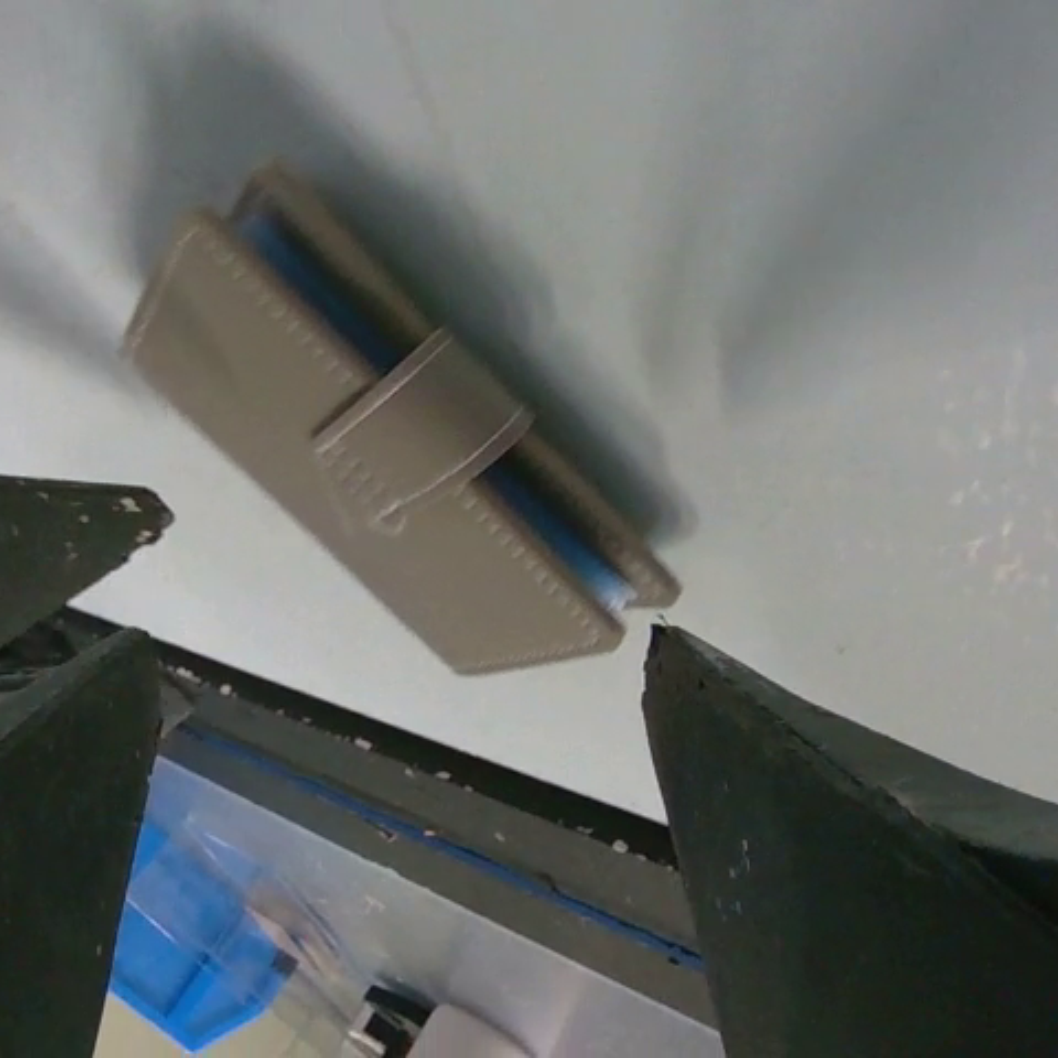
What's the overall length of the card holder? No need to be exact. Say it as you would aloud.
One hundred two millimetres
